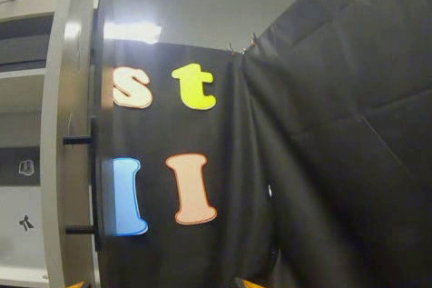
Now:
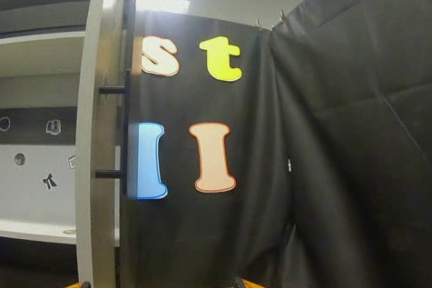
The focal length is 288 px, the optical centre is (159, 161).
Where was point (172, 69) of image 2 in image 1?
[146, 100]
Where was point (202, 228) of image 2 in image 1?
[186, 261]
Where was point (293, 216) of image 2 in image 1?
[278, 241]
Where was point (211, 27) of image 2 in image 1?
[182, 54]
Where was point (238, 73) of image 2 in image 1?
[212, 100]
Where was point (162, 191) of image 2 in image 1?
[141, 226]
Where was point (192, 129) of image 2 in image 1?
[169, 161]
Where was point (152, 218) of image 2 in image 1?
[133, 254]
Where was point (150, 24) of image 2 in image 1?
[120, 54]
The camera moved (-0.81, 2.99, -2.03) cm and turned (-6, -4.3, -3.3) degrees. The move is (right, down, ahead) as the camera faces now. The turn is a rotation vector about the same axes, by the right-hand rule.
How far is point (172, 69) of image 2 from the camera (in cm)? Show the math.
In image 1: (146, 100)
Lens distortion: too large to triangulate
Depth by eye ≈ 114.8 cm
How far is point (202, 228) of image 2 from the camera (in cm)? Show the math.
In image 1: (186, 261)
Lens distortion: too large to triangulate
Depth by eye ≈ 106.3 cm
